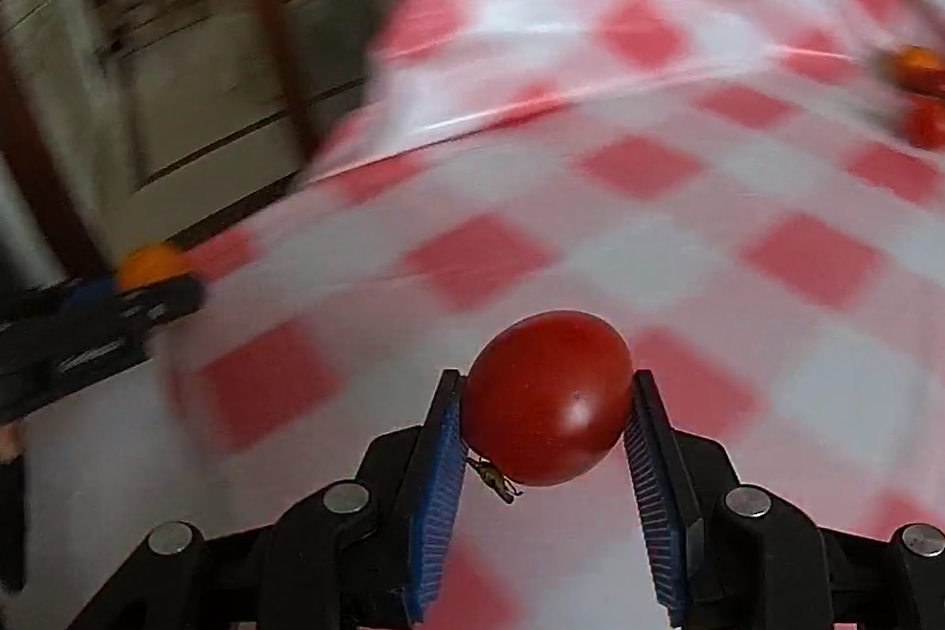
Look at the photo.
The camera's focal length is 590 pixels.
- width of the red tomato at 550,388 in scene: 3.0 cm
